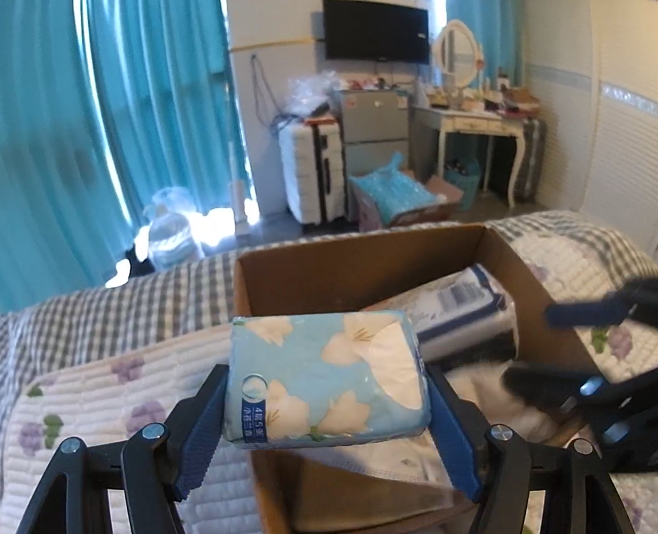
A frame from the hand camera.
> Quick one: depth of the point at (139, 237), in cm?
138.4 cm.
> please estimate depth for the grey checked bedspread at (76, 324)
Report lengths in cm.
30.7 cm.
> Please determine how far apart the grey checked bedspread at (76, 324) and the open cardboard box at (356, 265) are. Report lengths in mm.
374 mm.
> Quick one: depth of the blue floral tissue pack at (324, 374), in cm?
10.4 cm.
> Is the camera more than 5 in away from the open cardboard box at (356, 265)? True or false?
True.
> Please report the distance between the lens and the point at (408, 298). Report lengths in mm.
229 mm.
